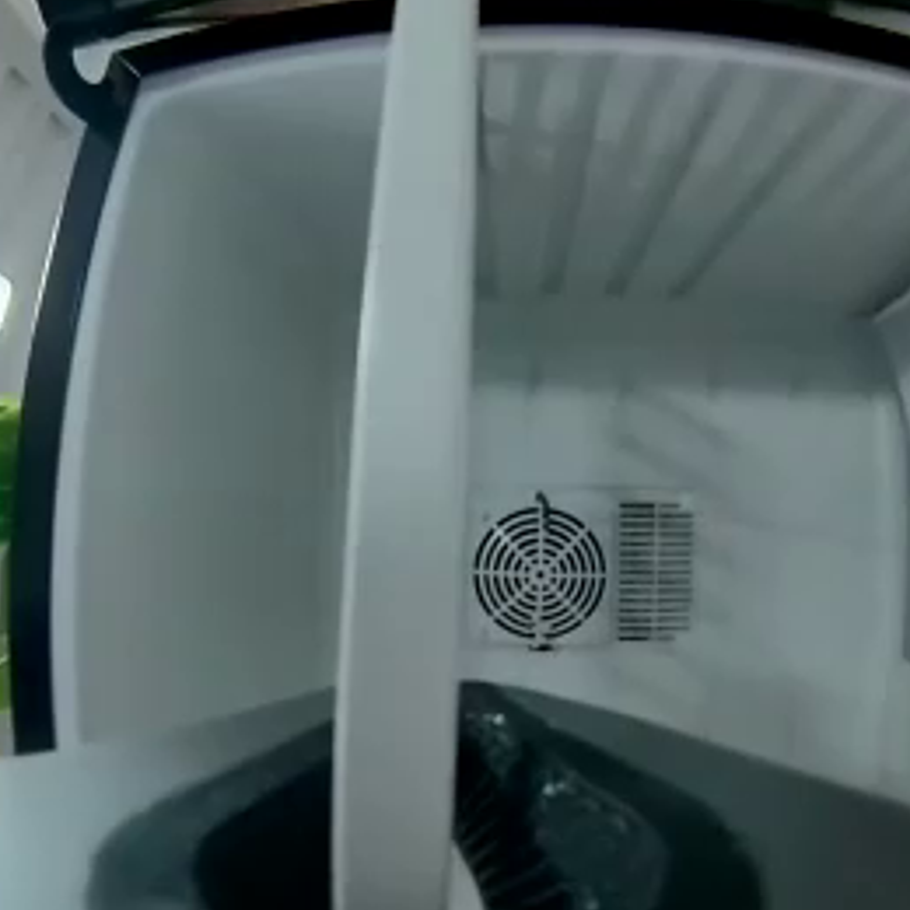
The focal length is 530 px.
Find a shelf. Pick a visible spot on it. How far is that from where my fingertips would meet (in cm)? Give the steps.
Where the fingertips would meet: at (406, 678), depth ≈ 10.7 cm
Shelf: at (400, 418), depth ≈ 7.0 cm
Ahead = object depth − fingertip depth = 7.0 − 10.7 = -3.7 cm
Right of the fingertips ≈ 0.2 cm
Down from the fingertips ≈ -5.5 cm
Total distance = √(ahead² + right² + down²) = √((-3.7)² + 0.2² + (-5.5)²) = 6.6 cm
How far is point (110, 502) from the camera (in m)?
0.155
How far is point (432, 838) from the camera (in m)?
0.062
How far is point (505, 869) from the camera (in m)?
0.079
